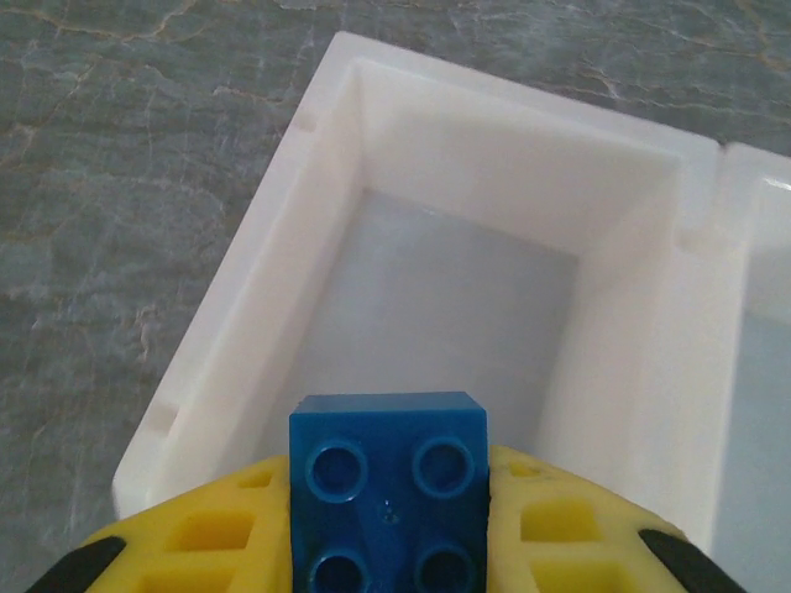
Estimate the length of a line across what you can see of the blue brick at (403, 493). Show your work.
True size: about 3.1 cm
Edge pixels: (290, 496), (487, 492)
Size in pixels = sqrt((487 - 290)^2 + (496 - 492)^2) = 197 px
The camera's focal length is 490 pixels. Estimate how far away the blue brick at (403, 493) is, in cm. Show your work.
Depth = focal length * true size / size in pixels = 490 * 3.1 / 197 = 7.7 cm
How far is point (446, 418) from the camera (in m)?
0.077
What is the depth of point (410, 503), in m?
0.076
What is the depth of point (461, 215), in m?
0.210
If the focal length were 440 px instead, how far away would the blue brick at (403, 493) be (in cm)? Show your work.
Depth = focal length * true size / size in pixels = 440 * 3.1 / 197 = 6.9 cm
